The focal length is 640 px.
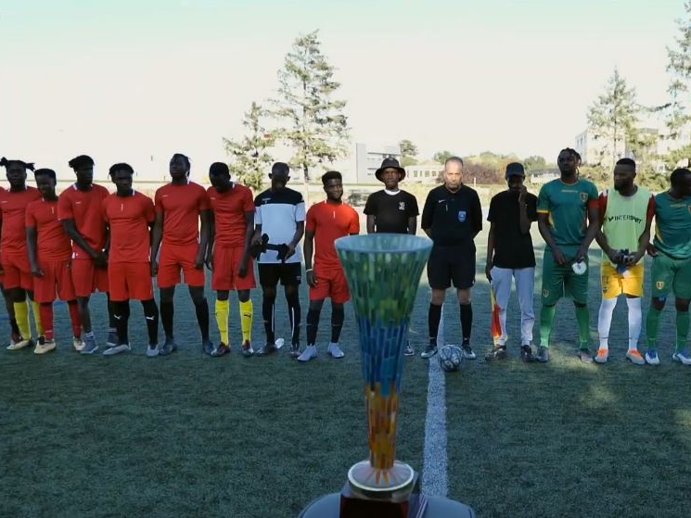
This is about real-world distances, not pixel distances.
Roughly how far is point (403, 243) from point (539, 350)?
3961mm

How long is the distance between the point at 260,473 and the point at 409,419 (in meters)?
1.22

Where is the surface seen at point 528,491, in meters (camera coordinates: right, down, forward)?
(0.96, 1.23, 3.31)

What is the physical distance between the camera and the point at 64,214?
621 centimetres

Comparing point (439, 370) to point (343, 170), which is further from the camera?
point (343, 170)

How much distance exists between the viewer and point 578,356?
5980mm

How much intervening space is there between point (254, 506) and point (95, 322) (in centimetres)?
547

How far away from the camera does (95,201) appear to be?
6.31 m

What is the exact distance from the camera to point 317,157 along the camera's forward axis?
46.6 meters

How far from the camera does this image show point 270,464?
12.3 ft

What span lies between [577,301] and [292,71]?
4385 cm

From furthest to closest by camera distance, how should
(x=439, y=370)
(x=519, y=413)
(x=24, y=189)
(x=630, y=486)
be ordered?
(x=24, y=189), (x=439, y=370), (x=519, y=413), (x=630, y=486)

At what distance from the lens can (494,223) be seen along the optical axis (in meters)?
5.89

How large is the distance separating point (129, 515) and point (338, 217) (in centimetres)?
336

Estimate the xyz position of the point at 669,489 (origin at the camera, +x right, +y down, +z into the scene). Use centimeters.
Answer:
(172, 123, 328)

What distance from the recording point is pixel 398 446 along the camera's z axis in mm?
3976

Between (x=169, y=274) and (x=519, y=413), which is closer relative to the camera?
(x=519, y=413)

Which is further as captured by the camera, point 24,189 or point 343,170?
point 343,170

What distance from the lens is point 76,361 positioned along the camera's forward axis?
6.24m

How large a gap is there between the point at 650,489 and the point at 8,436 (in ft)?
13.0

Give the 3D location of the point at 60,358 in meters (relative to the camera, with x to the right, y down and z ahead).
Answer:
(-2.73, 0.96, 6.39)

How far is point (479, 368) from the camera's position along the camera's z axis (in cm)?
565

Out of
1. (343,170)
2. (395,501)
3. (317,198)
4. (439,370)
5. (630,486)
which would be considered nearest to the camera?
(395,501)
